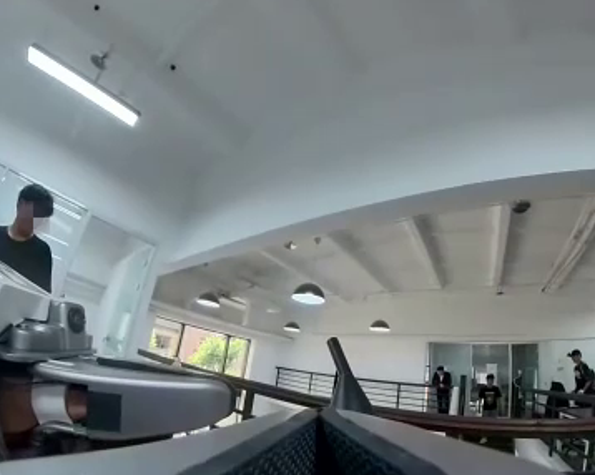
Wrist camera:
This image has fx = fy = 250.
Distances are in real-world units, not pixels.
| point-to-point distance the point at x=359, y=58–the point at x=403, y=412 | 9 ft |
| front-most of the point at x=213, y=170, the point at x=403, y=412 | The point at x=403, y=412 |
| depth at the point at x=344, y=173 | 6 ft |
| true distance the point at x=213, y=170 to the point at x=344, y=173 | 8 ft |
